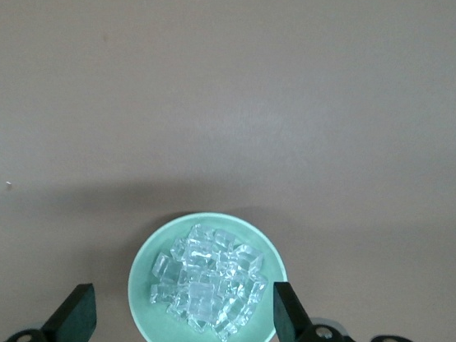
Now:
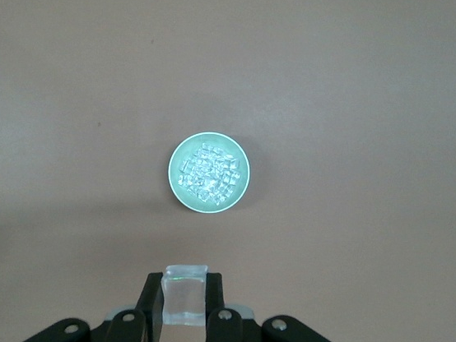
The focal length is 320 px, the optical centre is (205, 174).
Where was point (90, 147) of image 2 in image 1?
out of view
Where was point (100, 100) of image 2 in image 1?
[13, 145]
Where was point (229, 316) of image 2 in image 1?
on the gripper
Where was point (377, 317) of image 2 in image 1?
out of view
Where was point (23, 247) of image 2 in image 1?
out of view
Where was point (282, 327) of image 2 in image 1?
on the gripper
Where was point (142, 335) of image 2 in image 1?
on the gripper
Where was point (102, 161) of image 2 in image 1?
[16, 253]
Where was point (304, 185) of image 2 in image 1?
[378, 294]
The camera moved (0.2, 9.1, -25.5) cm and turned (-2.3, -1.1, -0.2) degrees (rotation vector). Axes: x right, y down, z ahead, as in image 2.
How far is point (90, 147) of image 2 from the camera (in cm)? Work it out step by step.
Match in image 1: out of view, so can't triangulate
Depth: about 58.2 cm
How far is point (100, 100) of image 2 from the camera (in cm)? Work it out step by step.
Match in image 1: (13, 145)
Lens distortion: small
Without the rotation = (13, 145) rotated by (2.3, 1.1, 0.2) degrees = (21, 132)
Disparity in x = 21 - 100 = -79 px
Pixels from centre = 21 - 205 = -184 px
Depth = (focal length * move right - pixels from centre * move ahead) / disparity = (320 * 0.2 - (-184) * (-25.5)) / (-79) = (64 - 4692) / (-79) = -4628 / (-79) = 58.6 cm
